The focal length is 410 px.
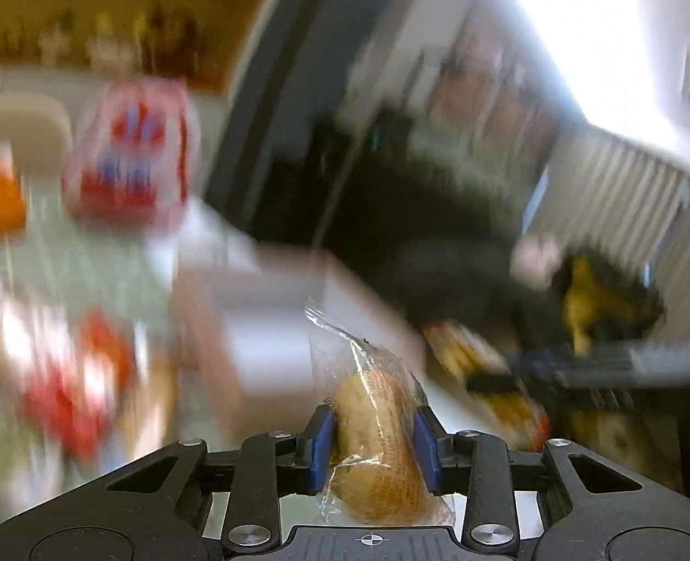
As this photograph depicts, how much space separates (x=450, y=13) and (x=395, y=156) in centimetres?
112.3

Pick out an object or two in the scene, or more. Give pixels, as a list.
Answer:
- clear wrapper (377,448)

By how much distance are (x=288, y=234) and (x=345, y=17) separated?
1.66 metres

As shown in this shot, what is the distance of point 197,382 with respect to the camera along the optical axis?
32.7cm

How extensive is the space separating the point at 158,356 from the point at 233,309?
0.12 metres

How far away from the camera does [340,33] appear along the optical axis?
256.7 cm

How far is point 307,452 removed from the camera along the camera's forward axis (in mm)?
97

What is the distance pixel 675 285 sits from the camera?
317.7cm

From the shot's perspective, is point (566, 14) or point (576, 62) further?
point (576, 62)

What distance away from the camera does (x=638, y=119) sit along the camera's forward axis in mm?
2886

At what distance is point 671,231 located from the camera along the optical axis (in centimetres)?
318.8

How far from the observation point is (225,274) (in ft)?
1.41

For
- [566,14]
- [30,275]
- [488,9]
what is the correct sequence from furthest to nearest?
[488,9], [566,14], [30,275]

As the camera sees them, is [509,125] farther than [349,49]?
Yes

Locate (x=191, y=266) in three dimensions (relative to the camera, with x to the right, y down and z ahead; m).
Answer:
(-0.155, -0.016, 0.396)

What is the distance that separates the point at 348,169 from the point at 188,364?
2.20m

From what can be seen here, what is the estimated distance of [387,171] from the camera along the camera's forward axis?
2.23 m

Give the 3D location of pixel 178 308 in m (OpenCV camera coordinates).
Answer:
(-0.161, 0.024, 0.375)
